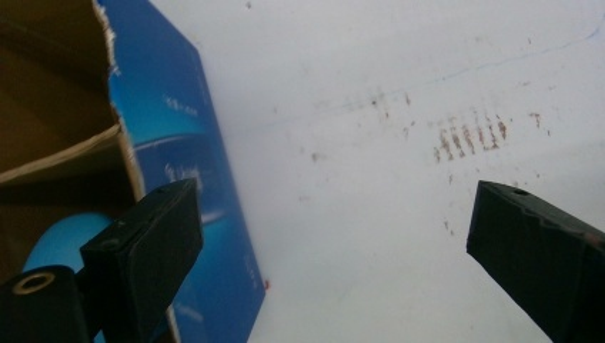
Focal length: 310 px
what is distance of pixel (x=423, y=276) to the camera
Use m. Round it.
0.31 meters

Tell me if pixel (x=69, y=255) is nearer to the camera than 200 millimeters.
yes

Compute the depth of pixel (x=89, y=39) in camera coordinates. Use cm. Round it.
23 centimeters

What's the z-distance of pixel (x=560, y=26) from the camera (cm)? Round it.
29 centimeters

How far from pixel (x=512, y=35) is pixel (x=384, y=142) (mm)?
155 millimeters

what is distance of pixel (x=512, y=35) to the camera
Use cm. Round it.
29 centimeters

